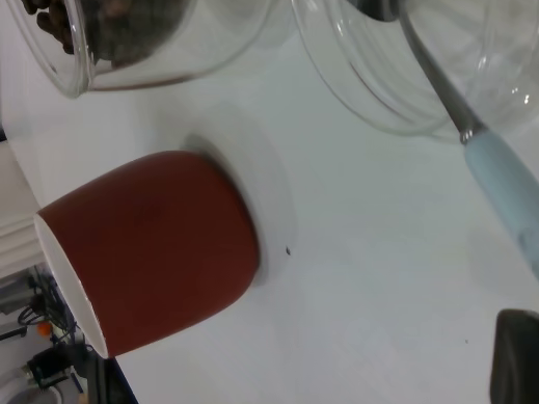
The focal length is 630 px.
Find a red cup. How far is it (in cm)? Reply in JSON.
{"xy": [151, 247], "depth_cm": 29.5}
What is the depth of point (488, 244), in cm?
19.8
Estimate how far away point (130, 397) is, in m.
1.349
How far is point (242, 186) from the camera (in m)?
0.325
